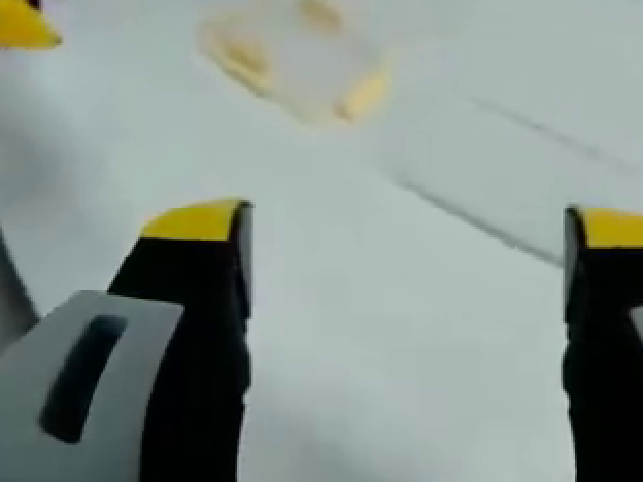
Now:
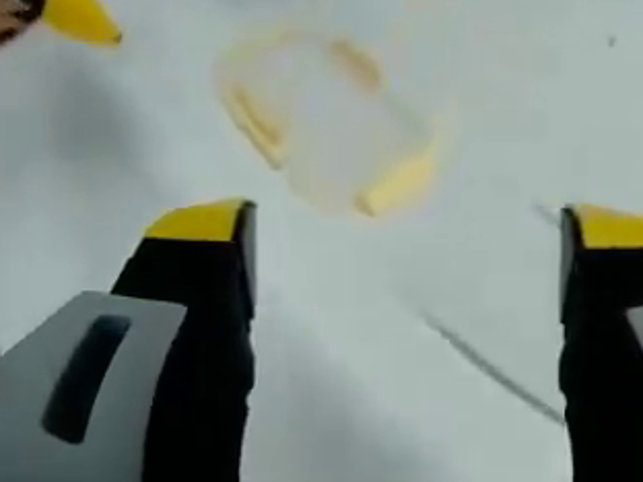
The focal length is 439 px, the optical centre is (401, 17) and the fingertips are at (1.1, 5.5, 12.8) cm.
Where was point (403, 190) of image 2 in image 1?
[372, 100]
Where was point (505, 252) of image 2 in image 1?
[464, 135]
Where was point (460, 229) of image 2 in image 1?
[423, 122]
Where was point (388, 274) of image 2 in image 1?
[368, 161]
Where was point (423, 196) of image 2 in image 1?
[388, 102]
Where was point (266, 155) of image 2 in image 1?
[253, 88]
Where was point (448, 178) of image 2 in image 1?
[406, 88]
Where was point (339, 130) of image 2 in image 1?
[310, 64]
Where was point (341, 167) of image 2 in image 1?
[317, 89]
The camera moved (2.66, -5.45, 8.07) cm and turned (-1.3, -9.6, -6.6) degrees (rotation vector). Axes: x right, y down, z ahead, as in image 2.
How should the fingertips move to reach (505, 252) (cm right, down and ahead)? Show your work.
Same point in image 1: (464, 135)
Lens distortion: too large to triangulate
Estimated depth ≈ 23.6 cm
Right of the camera ≈ 6.4 cm
Down from the camera ≈ 14.4 cm
From the fingertips = (right, down, depth) - fingertips = (6.4, 14.4, 23.6) - (1.1, 5.5, 12.8) = (5.3, 8.9, 10.8) cm
Between the fingers? no
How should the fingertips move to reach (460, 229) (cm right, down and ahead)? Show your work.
Same point in image 1: (423, 122)
Lens distortion: too large to triangulate
Estimated depth ≈ 25.0 cm
Right of the camera ≈ 3.7 cm
Down from the camera ≈ 13.3 cm
From the fingertips = (right, down, depth) - fingertips = (3.7, 13.3, 25.0) - (1.1, 5.5, 12.8) = (2.6, 7.8, 12.2) cm
Between the fingers? no
